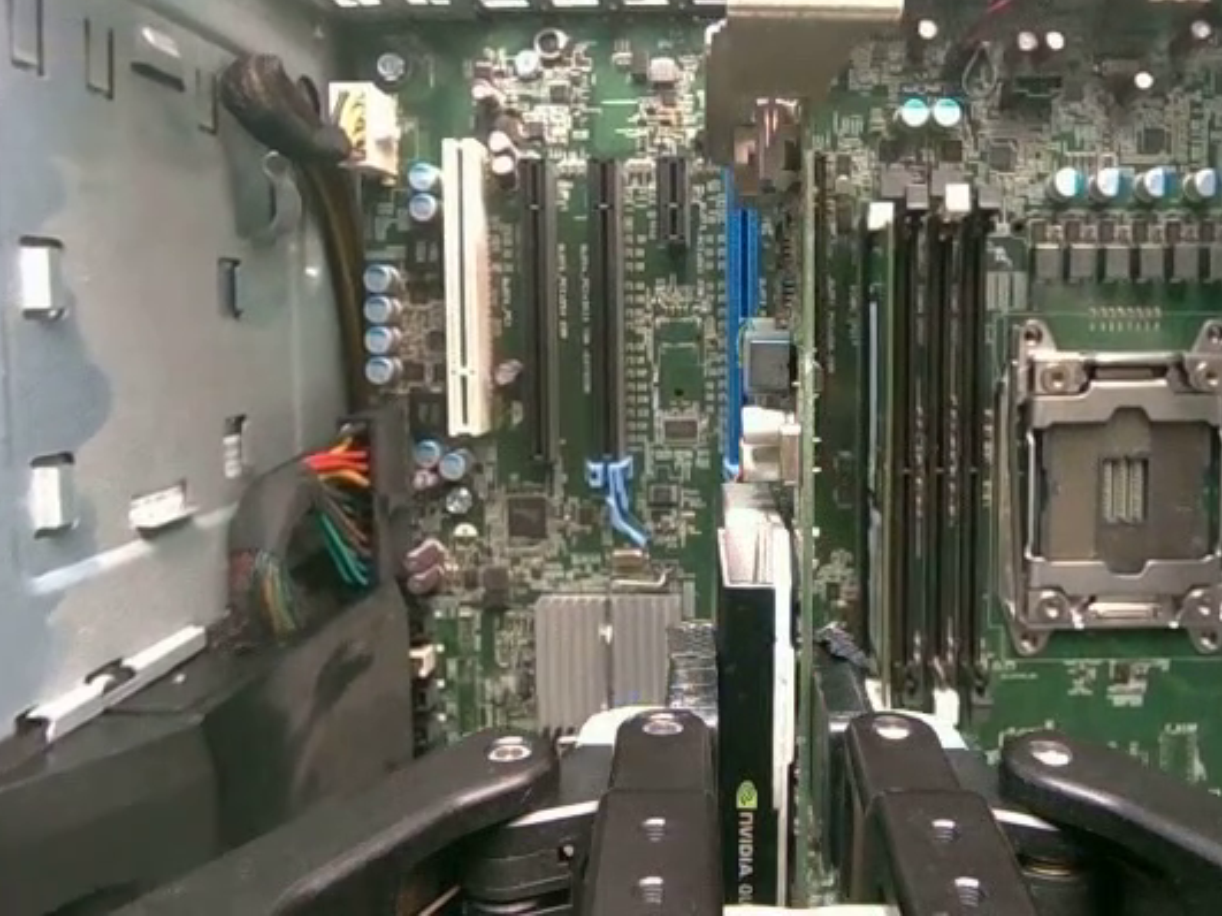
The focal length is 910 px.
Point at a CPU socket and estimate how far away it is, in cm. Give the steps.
Pixel: (1121, 468)
Edge pixels: (1123, 353), (1123, 627)
Span in pixels = 627 − 353 = 274 px
Physical span ≈ 8.3 cm
Depth = focal length × physical span ÷ span in pixels = 910 × 8.3 ÷ 274 = 27.6 cm
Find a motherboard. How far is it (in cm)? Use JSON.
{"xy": [1101, 507], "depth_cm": 27.4}
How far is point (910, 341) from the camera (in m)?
0.270
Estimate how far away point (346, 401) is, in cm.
27.6
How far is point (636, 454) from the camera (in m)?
0.277
